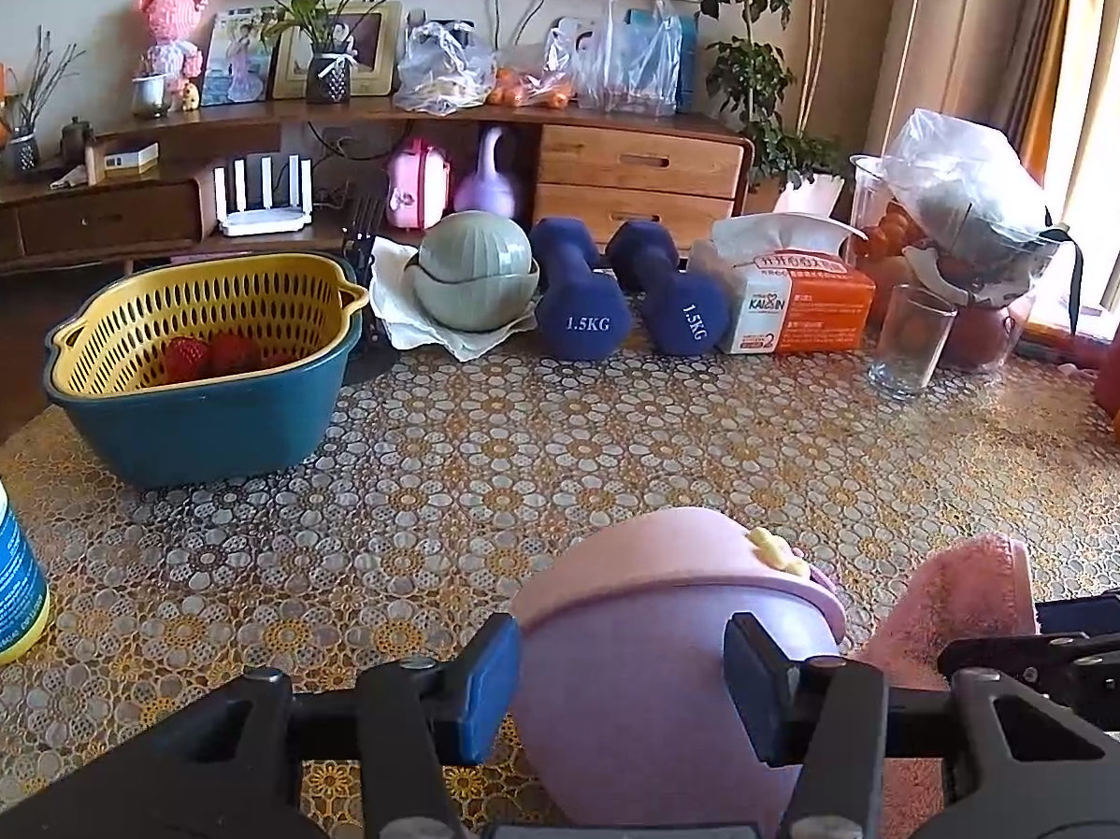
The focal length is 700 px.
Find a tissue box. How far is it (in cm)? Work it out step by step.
Location: (793, 301)
Opposite edges: (774, 352), (784, 248)
Size in pixels = √((784 − 774)² + (352 − 248)²) = 104 px
Real size ≈ 8.4 cm
Depth = focal length × real size / size in pixels = 700 × 8.4 / 104 = 56.5 cm
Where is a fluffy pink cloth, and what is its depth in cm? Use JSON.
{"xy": [969, 588], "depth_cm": 22.2}
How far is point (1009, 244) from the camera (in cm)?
52.6
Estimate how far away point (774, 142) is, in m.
1.683
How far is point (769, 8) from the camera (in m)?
1.539
